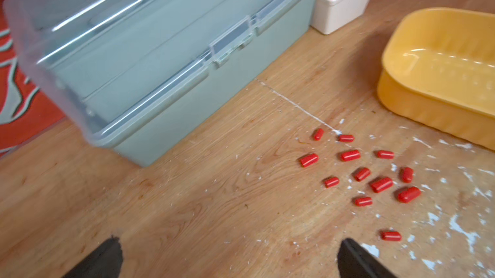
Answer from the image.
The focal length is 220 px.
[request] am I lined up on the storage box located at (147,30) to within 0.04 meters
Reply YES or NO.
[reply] NO
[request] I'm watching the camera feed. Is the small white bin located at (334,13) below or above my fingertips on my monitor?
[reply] Above
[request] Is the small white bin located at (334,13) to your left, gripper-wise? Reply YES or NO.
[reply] NO
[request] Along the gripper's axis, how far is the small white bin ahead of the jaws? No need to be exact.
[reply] Around 0.37 meters
